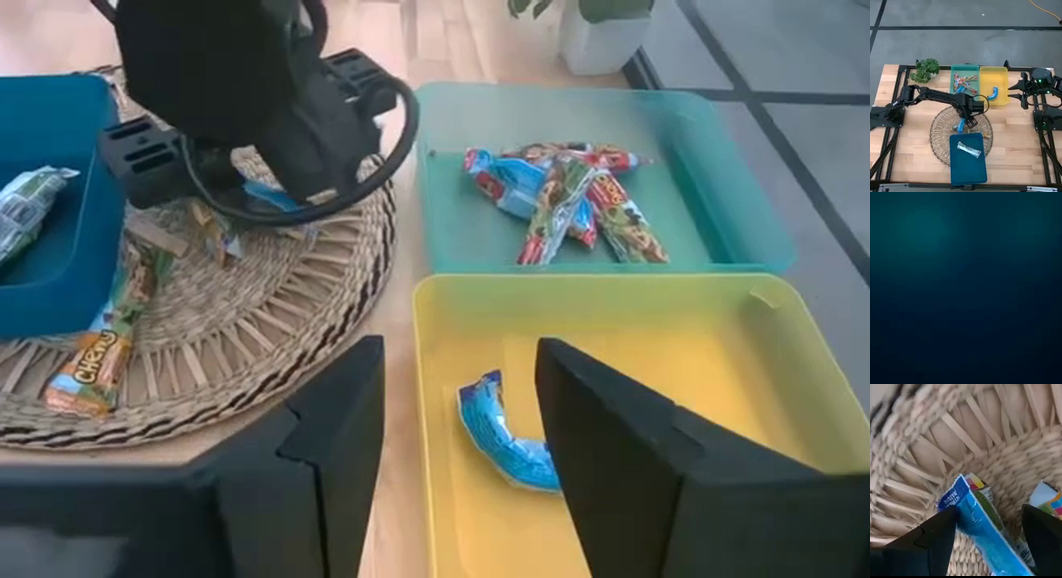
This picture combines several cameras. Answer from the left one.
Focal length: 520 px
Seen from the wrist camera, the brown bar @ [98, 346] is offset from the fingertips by 200 mm left.
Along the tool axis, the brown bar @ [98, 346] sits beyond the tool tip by 184 mm.
